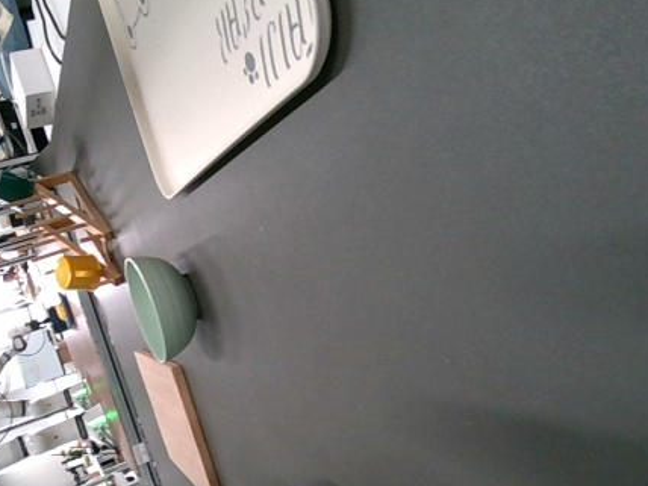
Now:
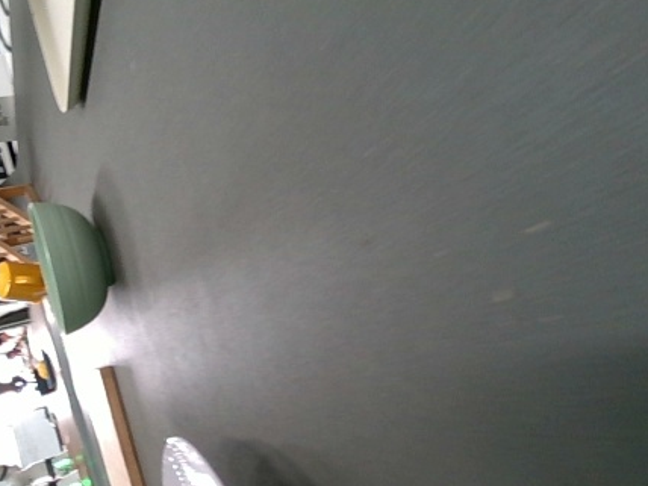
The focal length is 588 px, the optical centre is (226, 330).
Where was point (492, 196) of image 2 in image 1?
[532, 477]
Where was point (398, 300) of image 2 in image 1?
[476, 484]
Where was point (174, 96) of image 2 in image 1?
[305, 276]
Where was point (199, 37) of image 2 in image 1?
[338, 269]
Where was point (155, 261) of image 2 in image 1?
[261, 341]
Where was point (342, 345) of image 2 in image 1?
[435, 482]
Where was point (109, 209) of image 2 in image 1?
[204, 272]
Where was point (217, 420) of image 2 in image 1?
[314, 461]
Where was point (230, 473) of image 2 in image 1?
out of view
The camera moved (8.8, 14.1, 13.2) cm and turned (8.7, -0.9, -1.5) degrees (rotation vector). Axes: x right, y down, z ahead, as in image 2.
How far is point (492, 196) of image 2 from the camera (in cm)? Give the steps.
In image 1: (532, 477)
Lens distortion: small
Corrected for the turn = (532, 477) rotated by (-8.7, 0.9, 1.5) degrees = (555, 587)
Shift in y = 587 - 196 = 391 px
Pixels from centre = 587 - 330 = 257 px
Depth = (focal length × move down - pixels from centre × move ahead) / shift = (588 × 14.1 - 257 × 13.2) / 391 = (8290.8 - 3392.4) / 391 = 4898.4 / 391 = 12.5 cm
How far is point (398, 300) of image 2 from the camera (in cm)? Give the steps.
In image 1: (476, 484)
Lens distortion: small
Corrected for the turn = (476, 484) rotated by (-8.7, 0.9, 1.5) degrees = (496, 593)
Shift in y = 593 - 300 = 293 px
Pixels from centre = 593 - 330 = 263 px
Depth = (focal length × move down - pixels from centre × move ahead) / shift = (588 × 14.1 - 263 × 13.2) / 293 = (8290.8 - 3471.6) / 293 = 4819.2 / 293 = 16.4 cm
